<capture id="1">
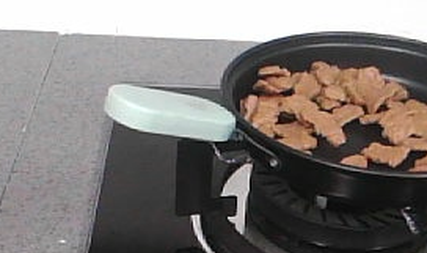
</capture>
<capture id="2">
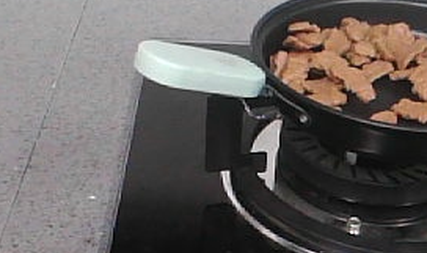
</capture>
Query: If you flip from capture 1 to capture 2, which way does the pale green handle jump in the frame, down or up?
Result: Up
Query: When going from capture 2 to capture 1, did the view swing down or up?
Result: Up
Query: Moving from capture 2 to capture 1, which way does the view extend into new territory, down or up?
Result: Up
